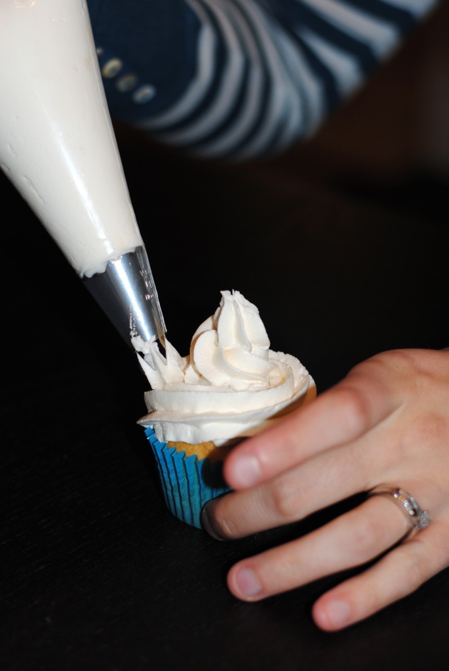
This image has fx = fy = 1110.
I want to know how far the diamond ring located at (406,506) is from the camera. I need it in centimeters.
37.2 cm
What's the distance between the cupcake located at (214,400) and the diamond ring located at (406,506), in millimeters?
76 mm
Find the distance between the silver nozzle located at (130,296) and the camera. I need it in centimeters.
40.8 cm
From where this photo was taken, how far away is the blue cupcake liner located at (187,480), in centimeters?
40.5 cm
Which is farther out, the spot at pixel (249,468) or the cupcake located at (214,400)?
the cupcake located at (214,400)
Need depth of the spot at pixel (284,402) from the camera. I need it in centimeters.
39.1 cm
